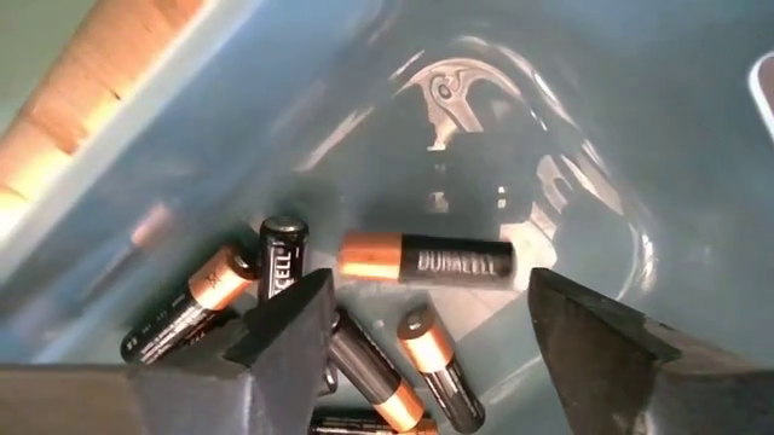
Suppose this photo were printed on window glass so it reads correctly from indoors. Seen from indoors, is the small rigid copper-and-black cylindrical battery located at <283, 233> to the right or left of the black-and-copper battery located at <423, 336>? left
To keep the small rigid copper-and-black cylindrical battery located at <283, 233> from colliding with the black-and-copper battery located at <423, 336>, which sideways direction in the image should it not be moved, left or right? right
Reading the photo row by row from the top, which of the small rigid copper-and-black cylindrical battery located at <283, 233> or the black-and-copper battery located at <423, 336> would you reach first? the small rigid copper-and-black cylindrical battery
